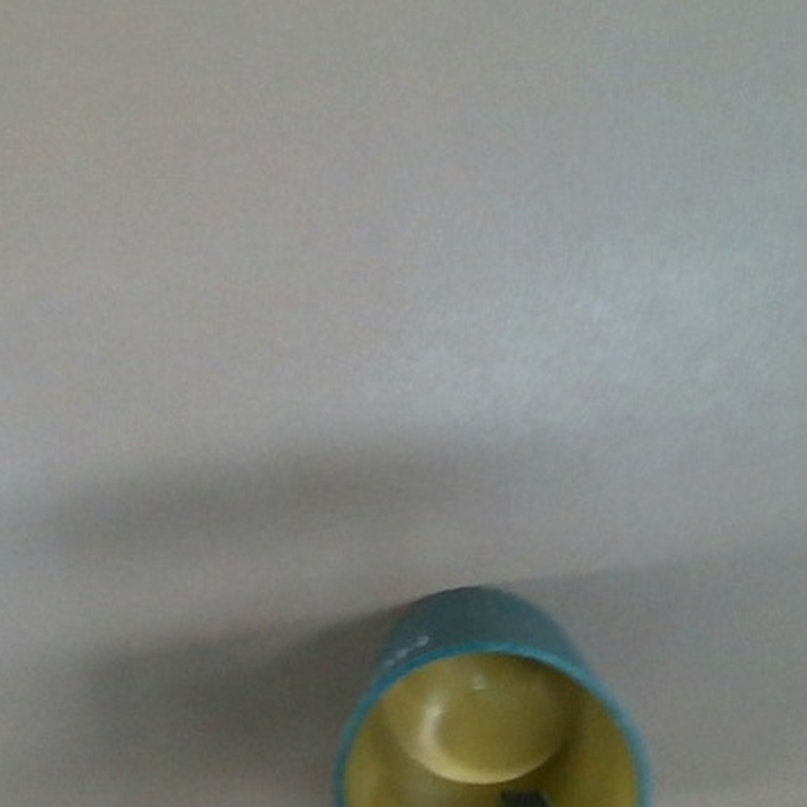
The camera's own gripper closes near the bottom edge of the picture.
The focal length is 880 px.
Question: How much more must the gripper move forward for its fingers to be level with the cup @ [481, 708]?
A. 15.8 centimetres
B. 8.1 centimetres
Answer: A.

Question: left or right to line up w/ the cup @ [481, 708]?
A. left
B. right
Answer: B.

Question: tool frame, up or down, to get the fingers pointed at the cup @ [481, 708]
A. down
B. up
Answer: A.

